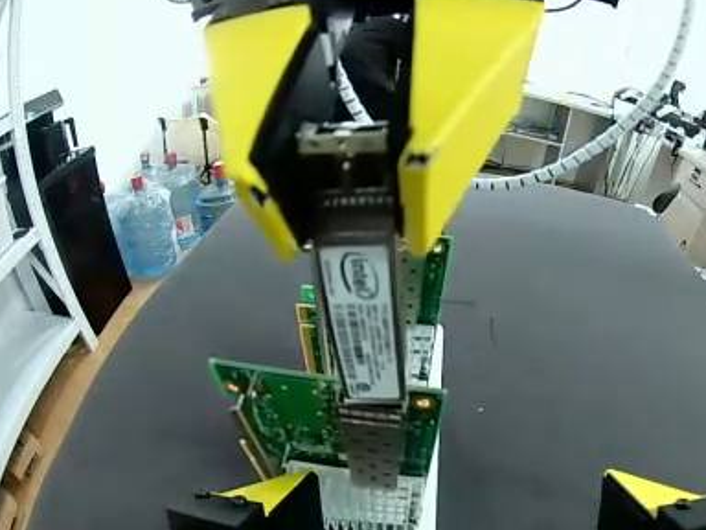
Input: Distance of the metal network port near (372, 501) from the lens? No need to be exact. Answer in a sentence.
Output: The camera sees the metal network port near (372, 501) at a depth of 13 cm.
Input: Is the green card near (280, 409) at less than 7.6 cm from the camera? (yes/no)
Output: No
Input: Camera distance of point (695, 527)? No need to be exact. Answer in a sentence.
Output: The camera sees point (695, 527) at a depth of 4 cm.
Input: Relative to the camera, is point (526, 311) farther off than point (616, 409)? (yes/no)
Output: Yes
Input: Find the depth of point (361, 512). No need to be exact. Answer in a sentence.
Output: Looking through the camera, point (361, 512) is about 14 cm away.
Input: Which lies at a shorter distance from the camera: point (447, 280) or point (587, 392)? Answer in a sentence.
Output: In this photo, of point (447, 280) and point (587, 392), the one closer to the camera is point (587, 392).
